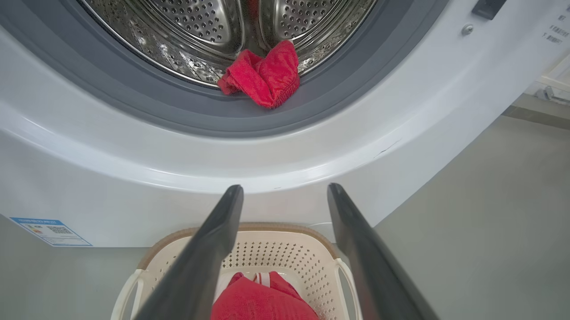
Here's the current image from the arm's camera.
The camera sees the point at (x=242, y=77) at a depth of 9.2 in.
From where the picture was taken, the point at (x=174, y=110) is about 8.4 in away.
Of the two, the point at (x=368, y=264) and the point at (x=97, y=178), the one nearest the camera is the point at (x=368, y=264).
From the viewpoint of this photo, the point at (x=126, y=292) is 10.3 in away.
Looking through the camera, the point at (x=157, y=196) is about 11.2 in away.
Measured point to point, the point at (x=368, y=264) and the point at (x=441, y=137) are 10.5 in apart.
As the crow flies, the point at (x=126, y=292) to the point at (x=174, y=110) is 9.3 in.
